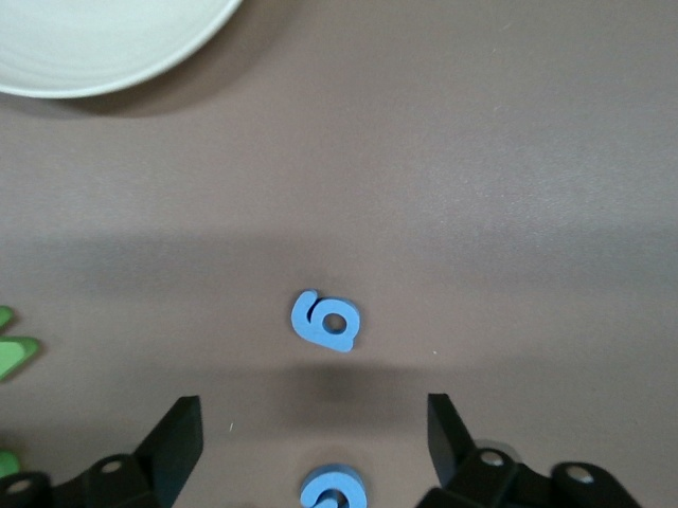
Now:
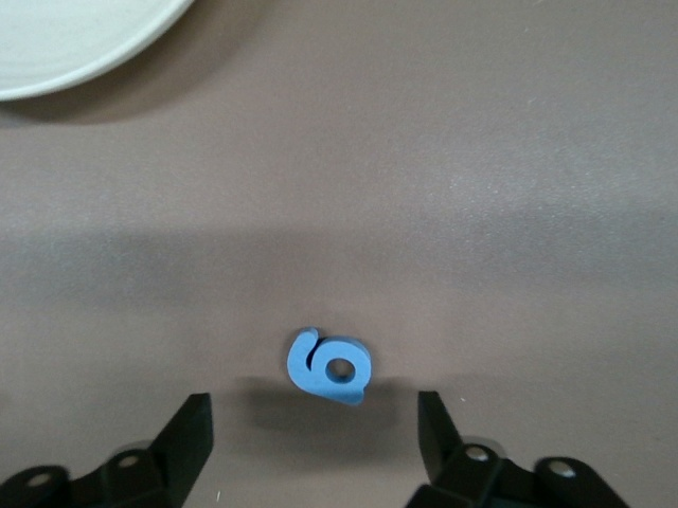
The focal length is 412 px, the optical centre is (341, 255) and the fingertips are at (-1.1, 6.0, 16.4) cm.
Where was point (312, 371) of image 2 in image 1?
[311, 323]
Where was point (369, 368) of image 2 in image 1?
[358, 322]
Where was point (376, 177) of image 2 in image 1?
[368, 167]
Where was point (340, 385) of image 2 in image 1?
[334, 336]
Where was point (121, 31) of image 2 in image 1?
[166, 43]
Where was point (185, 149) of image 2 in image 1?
[213, 140]
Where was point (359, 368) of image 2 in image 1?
[350, 322]
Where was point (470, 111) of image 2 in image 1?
[447, 115]
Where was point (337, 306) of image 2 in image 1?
[334, 272]
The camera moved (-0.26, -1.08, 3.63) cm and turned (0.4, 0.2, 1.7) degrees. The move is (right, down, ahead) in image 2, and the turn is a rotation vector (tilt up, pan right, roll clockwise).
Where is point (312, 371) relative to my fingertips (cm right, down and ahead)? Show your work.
In image 1: (311, 323)
Lens distortion: small
Corrected for the turn = (311, 323) rotated by (-0.4, -0.2, -1.7) degrees = (312, 327)
Shift in y = 327 - 371 = -44 px
Pixels from centre = 327 - 255 = 72 px
Depth = (focal length · move down - pixels from centre · move ahead) / shift = (412 · (-1.08) - 72 · 3.63) / (-44) = (-444.96 - 261.36) / (-44) = -706.32 / (-44) = 16.1 cm
Right of the camera = (x - centre x) · depth / focal length = (312 - 341) · 16.1 / 412 = -1.1 cm
Down from the camera = (y - centre y) · depth / focal length = (371 - 255) · 16.1 / 412 = 4.5 cm
Offset = (right, down, depth) - fingertips = (-1.1, 4.5, 16.1) - (-1.1, 6.0, 16.4) = (0.0, -1.5, -0.3) cm
Would the fingertips close on that exact spot? maybe
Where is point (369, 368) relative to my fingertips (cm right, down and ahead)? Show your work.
In image 1: (358, 322)
Lens distortion: small
Corrected for the turn = (358, 322) rotated by (-0.4, -0.2, -1.7) degrees = (359, 324)
Shift in y = 324 - 368 = -44 px
Pixels from centre = 324 - 255 = 69 px
Depth = (focal length · move down - pixels from centre · move ahead) / shift = (412 · (-1.08) - 69 · 3.63) / (-44) = (-444.96 - 250.47) / (-44) = -695.43 / (-44) = 15.8 cm
Right of the camera = (x - centre x) · depth / focal length = (369 - 341) · 15.8 / 412 = 1.1 cm
Down from the camera = (y - centre y) · depth / focal length = (368 - 255) · 15.8 / 412 = 4.3 cm
Offset = (right, down, depth) - fingertips = (1.1, 4.3, 15.8) - (-1.1, 6.0, 16.4) = (2.2, -1.7, -0.6) cm
Would the fingertips close on that exact spot? maybe
